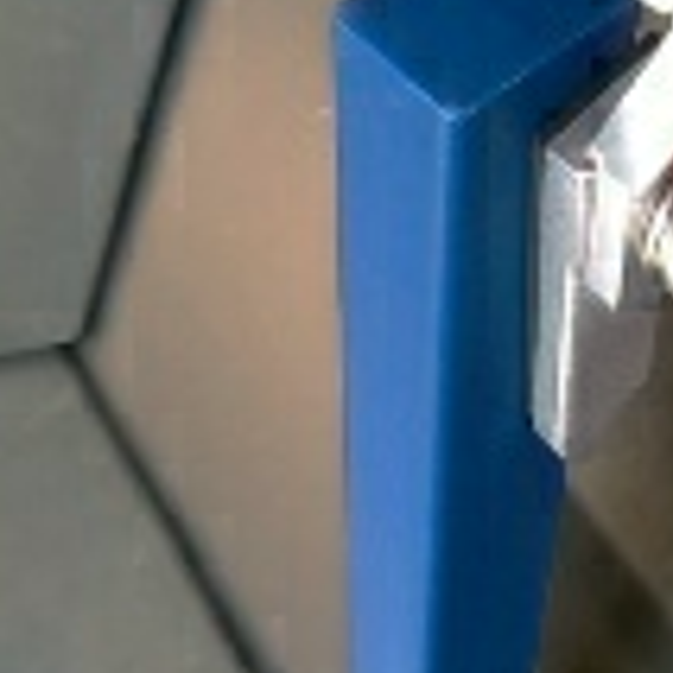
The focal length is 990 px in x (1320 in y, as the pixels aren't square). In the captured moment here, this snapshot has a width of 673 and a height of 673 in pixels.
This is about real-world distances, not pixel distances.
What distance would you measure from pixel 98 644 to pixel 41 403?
9.8 centimetres

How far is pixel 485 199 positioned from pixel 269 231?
0.280 metres

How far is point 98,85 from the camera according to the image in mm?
426

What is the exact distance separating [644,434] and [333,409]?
0.130 meters

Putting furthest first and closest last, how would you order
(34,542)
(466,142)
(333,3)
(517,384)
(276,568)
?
(34,542), (276,568), (333,3), (517,384), (466,142)

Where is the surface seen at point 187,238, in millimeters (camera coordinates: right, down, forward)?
(-59, -29, 424)

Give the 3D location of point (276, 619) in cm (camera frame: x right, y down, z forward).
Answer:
(-2.4, 8.6, 40.0)

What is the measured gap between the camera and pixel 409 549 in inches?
5.67

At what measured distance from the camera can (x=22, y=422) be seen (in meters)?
0.475

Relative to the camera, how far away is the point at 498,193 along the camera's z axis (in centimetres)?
11.4

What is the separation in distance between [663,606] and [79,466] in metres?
0.280

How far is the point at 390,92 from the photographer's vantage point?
0.366ft

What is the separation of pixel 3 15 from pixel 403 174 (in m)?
0.344

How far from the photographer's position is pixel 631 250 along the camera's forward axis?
10.7 cm

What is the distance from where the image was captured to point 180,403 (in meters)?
0.433

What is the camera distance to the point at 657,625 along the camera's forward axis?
0.888 ft

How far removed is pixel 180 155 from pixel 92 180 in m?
0.045

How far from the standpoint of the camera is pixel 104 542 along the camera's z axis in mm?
441

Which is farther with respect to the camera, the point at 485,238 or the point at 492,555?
the point at 492,555

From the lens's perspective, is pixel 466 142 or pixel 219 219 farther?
pixel 219 219

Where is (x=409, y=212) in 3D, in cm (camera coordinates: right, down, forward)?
(0.9, -1.0, 11.5)

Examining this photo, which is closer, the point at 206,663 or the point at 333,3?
the point at 333,3

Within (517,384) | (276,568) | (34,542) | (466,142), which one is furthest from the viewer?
(34,542)
